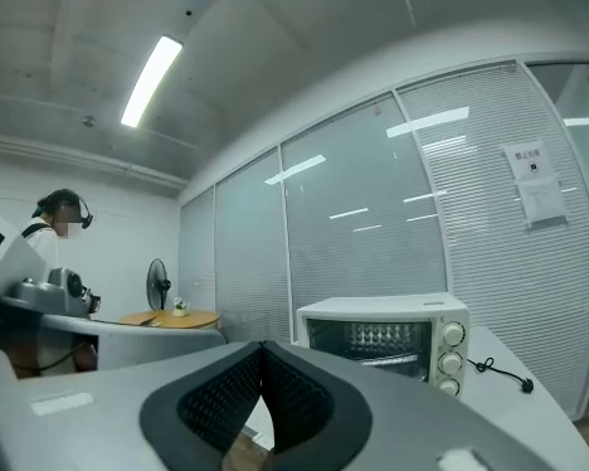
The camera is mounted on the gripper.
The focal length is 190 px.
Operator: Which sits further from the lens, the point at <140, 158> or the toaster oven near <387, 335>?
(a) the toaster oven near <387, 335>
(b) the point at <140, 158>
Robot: b
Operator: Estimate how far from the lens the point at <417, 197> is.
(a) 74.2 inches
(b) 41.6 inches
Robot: b
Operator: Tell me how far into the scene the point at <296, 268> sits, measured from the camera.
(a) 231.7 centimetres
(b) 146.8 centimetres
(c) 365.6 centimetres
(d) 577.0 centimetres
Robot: b
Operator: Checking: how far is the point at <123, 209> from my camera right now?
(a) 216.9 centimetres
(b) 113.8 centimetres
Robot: a
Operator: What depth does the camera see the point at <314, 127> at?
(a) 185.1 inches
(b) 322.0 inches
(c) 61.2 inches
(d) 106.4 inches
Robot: c
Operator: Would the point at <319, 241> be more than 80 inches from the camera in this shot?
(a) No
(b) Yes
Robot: a
